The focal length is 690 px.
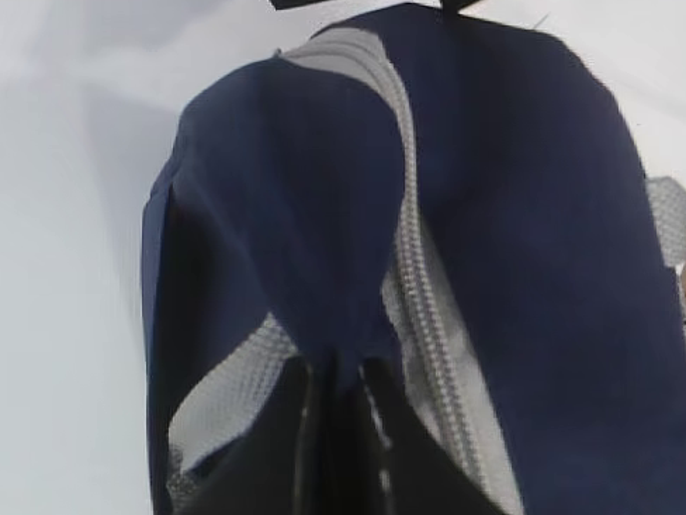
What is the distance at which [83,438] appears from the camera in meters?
0.34

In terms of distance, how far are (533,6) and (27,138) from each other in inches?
11.29

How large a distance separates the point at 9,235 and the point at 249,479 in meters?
0.31

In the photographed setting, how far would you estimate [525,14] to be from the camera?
1.289 feet

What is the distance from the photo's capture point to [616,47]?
398mm

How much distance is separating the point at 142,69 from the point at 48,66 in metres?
0.05

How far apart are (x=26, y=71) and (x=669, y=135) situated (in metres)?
0.35

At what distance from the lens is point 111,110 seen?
358 mm

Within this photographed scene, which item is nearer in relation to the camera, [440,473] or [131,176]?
[440,473]

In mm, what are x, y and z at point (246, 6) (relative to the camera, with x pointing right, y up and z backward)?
(-53, 138, -373)

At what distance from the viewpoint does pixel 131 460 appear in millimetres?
337

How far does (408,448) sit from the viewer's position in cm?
8.8

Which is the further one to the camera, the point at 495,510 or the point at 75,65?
the point at 75,65

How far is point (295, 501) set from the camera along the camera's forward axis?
7.6 centimetres

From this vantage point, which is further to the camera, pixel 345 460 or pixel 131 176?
pixel 131 176

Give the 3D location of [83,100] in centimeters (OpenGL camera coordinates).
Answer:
(-13.6, 8.2, -35.7)

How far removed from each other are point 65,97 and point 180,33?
0.228ft

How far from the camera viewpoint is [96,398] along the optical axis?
341 millimetres

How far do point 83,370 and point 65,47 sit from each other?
0.17 m

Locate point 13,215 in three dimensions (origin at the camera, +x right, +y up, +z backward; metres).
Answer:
(-0.167, 0.021, -0.347)

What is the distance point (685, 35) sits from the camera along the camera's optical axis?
0.40 m
